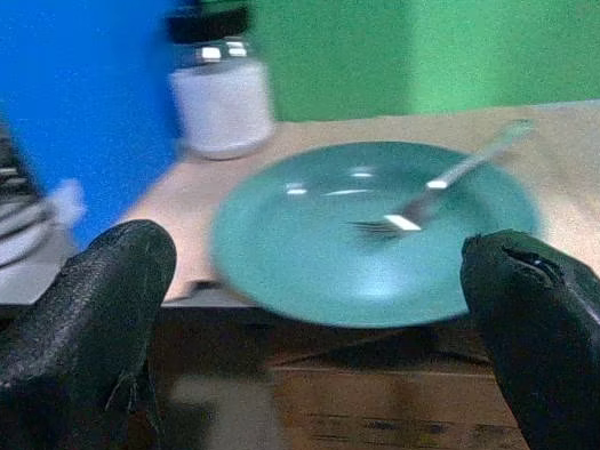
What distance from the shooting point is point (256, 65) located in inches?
19.78

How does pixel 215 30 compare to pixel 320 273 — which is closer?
pixel 320 273

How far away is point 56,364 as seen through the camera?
2.31 inches

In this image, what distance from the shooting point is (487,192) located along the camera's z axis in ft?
1.17

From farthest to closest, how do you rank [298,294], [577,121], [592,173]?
1. [577,121]
2. [592,173]
3. [298,294]

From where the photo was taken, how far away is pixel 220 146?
513 millimetres

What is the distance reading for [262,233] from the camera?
0.36 metres

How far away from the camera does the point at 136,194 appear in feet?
1.52

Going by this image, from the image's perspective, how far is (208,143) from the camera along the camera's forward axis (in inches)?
20.18

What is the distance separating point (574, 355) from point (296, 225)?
0.31 metres

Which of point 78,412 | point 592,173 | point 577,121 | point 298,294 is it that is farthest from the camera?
point 577,121

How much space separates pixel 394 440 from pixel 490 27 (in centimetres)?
47.8

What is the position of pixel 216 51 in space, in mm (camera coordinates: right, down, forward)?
(-85, -176, 467)

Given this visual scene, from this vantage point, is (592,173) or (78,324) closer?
(78,324)

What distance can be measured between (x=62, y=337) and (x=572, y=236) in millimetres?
366

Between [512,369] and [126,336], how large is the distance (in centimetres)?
6.5

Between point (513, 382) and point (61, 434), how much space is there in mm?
71

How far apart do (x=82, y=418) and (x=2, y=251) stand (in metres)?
0.44

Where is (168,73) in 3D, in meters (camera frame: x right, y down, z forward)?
(-0.146, -0.168, 0.508)

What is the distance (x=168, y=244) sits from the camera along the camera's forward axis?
0.10 metres

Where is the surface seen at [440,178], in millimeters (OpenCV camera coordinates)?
(113, -37, 379)

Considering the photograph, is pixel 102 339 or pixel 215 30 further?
pixel 215 30

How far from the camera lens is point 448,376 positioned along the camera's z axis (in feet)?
1.57
